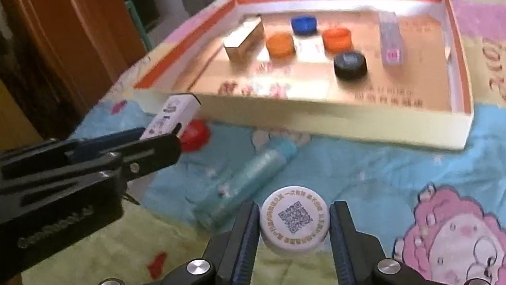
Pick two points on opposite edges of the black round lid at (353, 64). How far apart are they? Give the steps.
Actual size ~ 2.8 cm
Endpoints: (334, 68), (366, 63)
Size in the image = sqrt((366 - 334)**2 + (68 - 63)**2) = 32 px
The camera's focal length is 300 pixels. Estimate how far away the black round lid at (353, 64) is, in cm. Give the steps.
Depth = focal length * actual size / size in the image = 300 * 2.8 / 32 = 26.2 cm
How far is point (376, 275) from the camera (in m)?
0.070
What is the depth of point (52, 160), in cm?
13.2
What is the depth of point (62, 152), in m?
0.136
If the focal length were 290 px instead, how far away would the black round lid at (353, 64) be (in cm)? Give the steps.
Depth = focal length * actual size / size in the image = 290 * 2.8 / 32 = 25.4 cm
